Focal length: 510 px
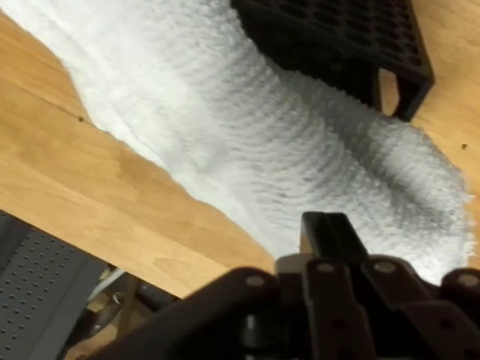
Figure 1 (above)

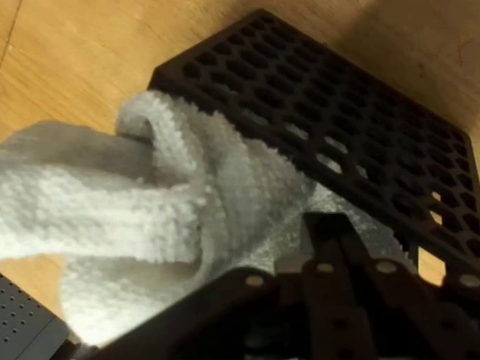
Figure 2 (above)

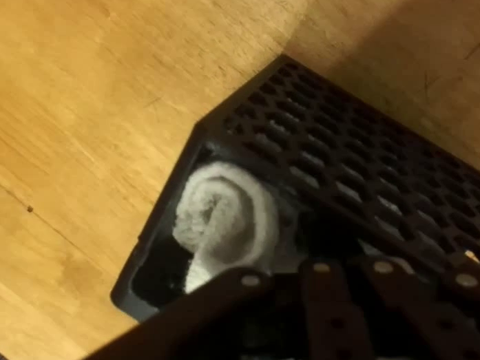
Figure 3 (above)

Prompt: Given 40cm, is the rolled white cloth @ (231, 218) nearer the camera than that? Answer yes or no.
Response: Yes

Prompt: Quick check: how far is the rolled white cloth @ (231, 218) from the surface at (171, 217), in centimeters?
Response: Around 2.4cm

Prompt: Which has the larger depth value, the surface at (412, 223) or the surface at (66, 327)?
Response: The surface at (66, 327)

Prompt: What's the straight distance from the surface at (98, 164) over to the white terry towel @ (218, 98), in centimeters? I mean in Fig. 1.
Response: Around 28.4cm

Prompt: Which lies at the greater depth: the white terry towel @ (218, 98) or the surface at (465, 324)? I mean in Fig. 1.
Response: The white terry towel @ (218, 98)

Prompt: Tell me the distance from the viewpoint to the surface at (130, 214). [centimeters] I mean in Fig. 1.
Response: Around 48.0cm

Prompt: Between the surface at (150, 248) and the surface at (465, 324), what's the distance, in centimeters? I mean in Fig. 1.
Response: Around 42.6cm

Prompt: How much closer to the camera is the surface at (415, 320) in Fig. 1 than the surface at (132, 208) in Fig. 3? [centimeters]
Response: 23.5cm

